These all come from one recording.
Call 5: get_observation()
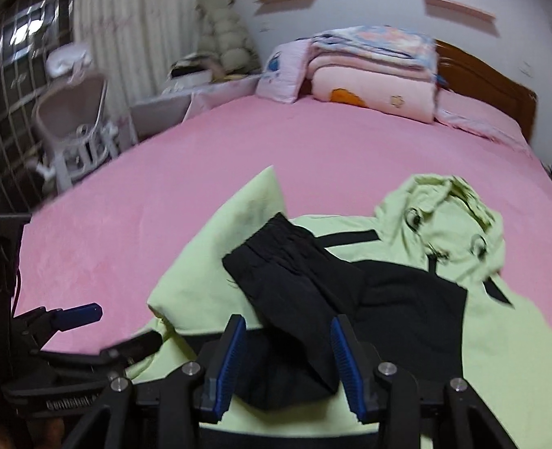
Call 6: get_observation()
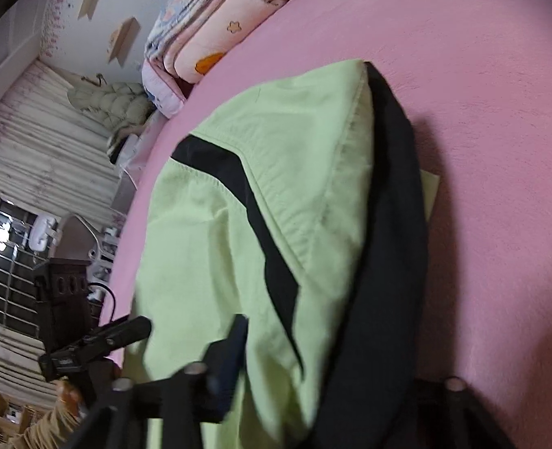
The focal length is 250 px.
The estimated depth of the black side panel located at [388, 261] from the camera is 79 mm.
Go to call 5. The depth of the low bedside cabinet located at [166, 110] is 1186 mm.
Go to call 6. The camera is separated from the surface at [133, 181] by 1262 mm.
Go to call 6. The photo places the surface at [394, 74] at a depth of 129 mm.
